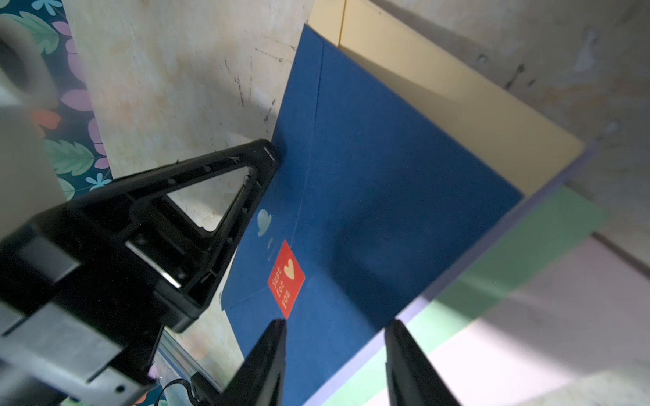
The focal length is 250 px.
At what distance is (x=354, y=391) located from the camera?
15.9 cm

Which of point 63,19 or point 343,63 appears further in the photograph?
point 63,19

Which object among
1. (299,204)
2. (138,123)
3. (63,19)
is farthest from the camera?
(63,19)

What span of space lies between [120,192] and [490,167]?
135 mm

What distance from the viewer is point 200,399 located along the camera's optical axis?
13.62 inches

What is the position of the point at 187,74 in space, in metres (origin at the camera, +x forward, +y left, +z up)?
(0.184, 0.104, 0.091)

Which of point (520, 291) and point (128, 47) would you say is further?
point (128, 47)

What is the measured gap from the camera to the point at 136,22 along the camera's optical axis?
0.21 m

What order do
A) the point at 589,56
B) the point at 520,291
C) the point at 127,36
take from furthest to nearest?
1. the point at 127,36
2. the point at 520,291
3. the point at 589,56

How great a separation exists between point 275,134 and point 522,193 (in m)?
0.12

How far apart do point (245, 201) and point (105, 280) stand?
0.06 metres

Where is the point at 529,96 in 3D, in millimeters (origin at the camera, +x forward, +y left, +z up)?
(74, -63, 31)

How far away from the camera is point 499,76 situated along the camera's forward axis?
0.252 ft

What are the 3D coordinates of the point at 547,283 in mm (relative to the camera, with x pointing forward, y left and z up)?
(84, -75, -26)

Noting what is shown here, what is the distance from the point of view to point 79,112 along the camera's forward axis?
392 mm

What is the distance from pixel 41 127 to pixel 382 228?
0.52m

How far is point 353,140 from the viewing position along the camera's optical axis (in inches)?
4.19

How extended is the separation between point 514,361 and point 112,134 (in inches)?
17.77

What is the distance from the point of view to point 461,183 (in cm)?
8.5

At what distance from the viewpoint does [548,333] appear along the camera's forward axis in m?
0.09

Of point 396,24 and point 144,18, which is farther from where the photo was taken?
point 144,18

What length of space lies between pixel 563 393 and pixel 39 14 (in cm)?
62.1

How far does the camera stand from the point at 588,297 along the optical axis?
0.257 ft
